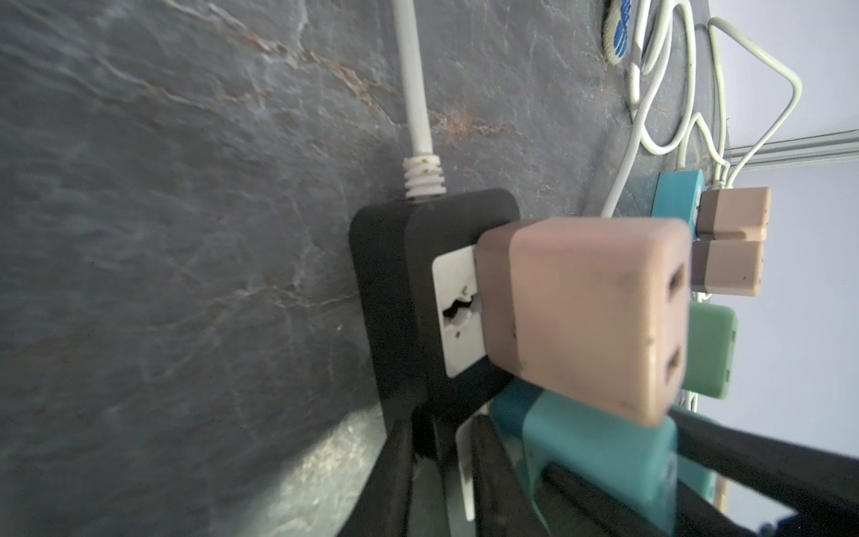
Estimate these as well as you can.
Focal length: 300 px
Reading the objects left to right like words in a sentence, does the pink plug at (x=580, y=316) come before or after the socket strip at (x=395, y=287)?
After.

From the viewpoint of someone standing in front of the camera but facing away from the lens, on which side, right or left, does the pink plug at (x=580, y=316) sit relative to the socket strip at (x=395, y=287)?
Right.

